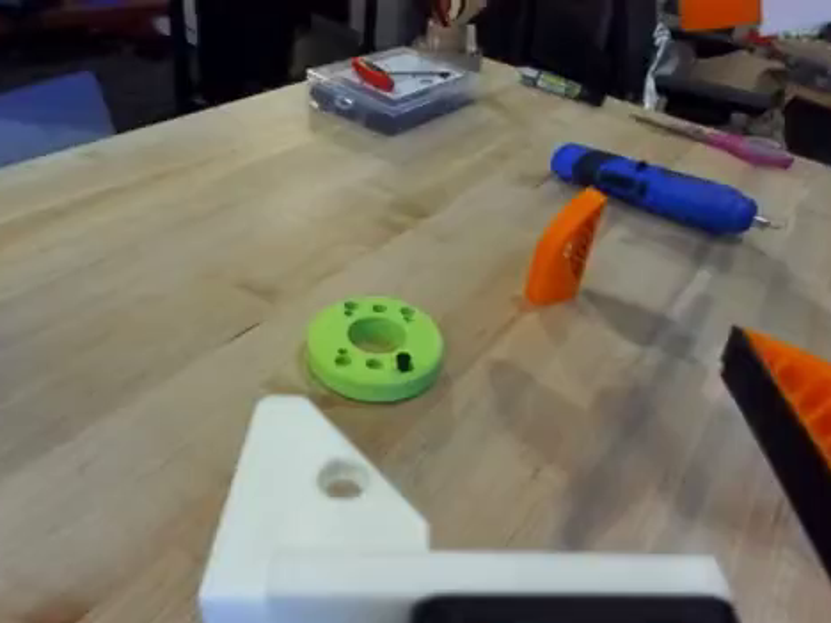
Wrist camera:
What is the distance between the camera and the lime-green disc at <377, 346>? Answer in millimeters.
around 433 mm

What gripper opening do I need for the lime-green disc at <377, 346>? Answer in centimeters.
around 8.5 cm

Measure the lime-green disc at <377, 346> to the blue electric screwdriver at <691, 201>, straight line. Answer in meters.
around 0.367 m

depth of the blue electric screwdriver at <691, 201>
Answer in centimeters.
around 61.8 cm

